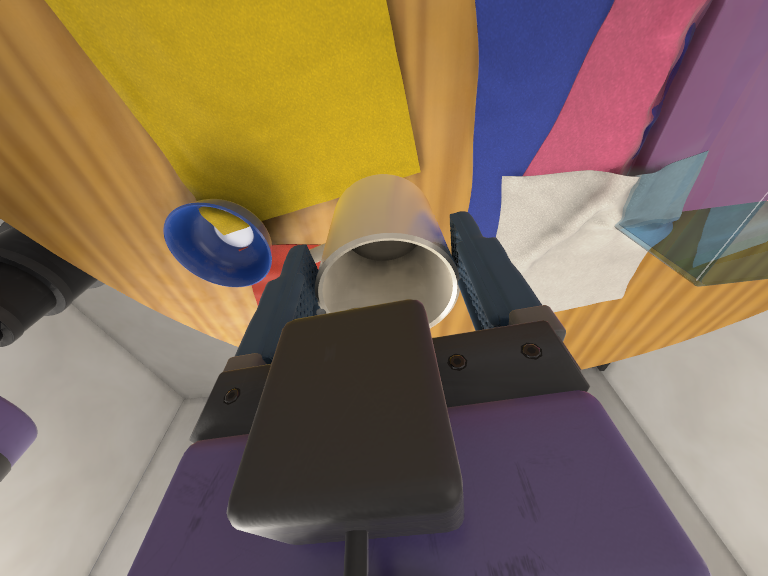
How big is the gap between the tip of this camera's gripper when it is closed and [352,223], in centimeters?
2.5

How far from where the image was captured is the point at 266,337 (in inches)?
4.02

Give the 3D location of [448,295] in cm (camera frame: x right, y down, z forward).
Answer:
(3.8, 0.4, 15.8)

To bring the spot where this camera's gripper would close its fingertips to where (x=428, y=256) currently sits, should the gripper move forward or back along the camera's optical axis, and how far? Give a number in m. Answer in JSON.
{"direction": "forward", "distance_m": 0.043}

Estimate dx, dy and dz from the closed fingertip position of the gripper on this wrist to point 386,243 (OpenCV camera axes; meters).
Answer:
(0.004, -0.014, 0.065)

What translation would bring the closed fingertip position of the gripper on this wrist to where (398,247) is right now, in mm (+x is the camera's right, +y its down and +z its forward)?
(14, -11, 68)

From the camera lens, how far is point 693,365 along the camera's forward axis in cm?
132.1

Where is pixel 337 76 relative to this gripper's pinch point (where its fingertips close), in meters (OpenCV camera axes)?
(-0.042, -0.175, 0.097)

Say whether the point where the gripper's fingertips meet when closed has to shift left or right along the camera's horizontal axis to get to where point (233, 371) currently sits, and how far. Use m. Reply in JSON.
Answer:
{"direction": "left", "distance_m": 0.043}

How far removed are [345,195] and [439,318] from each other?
10.2 cm

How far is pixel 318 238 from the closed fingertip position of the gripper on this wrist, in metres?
0.235

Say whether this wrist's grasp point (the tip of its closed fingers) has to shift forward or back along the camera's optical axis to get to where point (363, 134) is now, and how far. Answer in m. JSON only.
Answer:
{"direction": "forward", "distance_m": 0.129}

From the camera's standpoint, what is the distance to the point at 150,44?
0.235m

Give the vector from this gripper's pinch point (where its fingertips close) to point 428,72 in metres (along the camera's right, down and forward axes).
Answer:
(0.044, -0.182, 0.100)

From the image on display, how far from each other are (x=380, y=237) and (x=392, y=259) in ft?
0.353

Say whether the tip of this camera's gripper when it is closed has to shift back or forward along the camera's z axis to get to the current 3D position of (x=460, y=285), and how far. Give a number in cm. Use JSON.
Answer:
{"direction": "back", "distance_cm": 2.1}

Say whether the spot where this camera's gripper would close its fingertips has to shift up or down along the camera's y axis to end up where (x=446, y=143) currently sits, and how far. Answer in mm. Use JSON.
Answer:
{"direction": "up", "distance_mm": 136}

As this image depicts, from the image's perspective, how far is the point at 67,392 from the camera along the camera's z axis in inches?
52.91

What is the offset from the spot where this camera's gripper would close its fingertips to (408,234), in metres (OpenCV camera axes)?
(0.013, -0.003, -0.031)

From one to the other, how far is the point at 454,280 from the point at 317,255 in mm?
106
